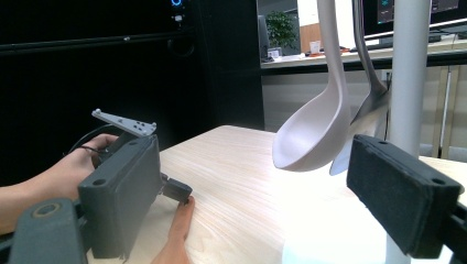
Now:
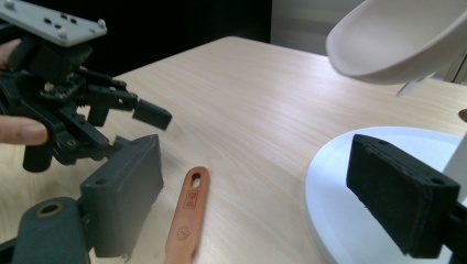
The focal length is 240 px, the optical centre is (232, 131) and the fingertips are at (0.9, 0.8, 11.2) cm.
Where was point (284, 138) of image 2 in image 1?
[267, 214]
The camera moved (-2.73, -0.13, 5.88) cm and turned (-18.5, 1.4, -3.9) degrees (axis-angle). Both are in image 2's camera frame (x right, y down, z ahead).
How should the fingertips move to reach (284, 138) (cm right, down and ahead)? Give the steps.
Match in image 1: (267, 214)
Lens distortion: small
Corrected for the turn = (267, 214) rotated by (18.5, -1.4, 3.9) degrees = (256, 135)
Shift in x = 256 − 284 = -28 px
Pixels from centre = 256 − 232 = 24 px
Depth = (focal length × move right − pixels from centre × move ahead) / shift = (240 × (-2.73) − 24 × 5.88) / (-28) = (-655.2 − 141.12) / (-28) = -796.32 / (-28) = 28.4 cm
Right of the camera = (x − centre x) × depth / focal length = (284 − 232) × 28.4 / 240 = 6.2 cm
Down from the camera = (y − centre y) × depth / focal length = (138 − 131) × 28.4 / 240 = 0.8 cm
Offset = (right, down, depth) − fingertips = (6.2, 0.8, 28.4) − (0.9, 0.8, 11.2) = (5.3, 0.0, 17.2) cm
Is that point where the fingertips would close? no
